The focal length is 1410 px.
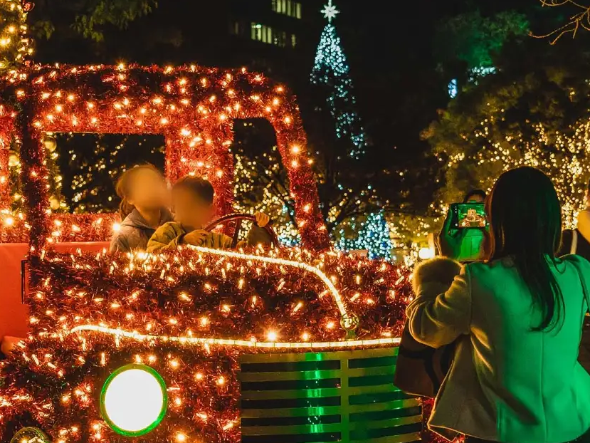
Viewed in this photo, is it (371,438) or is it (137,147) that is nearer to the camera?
(371,438)

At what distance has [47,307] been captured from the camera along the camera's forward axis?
20.8 ft

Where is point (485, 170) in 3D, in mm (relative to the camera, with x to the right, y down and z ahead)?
(5600, -1491, 41857)

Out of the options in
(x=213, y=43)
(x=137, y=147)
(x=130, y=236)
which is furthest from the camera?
(x=213, y=43)

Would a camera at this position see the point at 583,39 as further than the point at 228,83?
Yes

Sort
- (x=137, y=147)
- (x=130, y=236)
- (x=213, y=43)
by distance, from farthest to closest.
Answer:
1. (x=213, y=43)
2. (x=137, y=147)
3. (x=130, y=236)

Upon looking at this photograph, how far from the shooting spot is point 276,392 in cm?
583

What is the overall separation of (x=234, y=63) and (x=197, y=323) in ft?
119

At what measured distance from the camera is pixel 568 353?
4562 mm

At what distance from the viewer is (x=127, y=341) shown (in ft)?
19.2

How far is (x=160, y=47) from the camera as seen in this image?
35.5m

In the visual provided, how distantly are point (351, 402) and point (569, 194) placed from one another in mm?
34194

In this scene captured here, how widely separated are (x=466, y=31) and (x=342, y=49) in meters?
11.2

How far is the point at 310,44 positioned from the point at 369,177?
11.9 metres

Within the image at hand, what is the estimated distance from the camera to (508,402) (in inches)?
175

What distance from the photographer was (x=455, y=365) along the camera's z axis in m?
4.58

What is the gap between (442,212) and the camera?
4648cm

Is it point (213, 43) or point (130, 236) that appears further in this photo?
point (213, 43)

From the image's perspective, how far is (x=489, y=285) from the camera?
4497 millimetres

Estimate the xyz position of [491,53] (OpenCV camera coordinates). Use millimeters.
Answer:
(6782, -5794, 49284)

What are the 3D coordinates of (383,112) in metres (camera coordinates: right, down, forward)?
(3.13, -3.86, 50.54)

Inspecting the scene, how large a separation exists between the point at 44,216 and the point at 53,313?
756 millimetres

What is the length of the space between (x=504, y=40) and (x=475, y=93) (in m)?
9.72
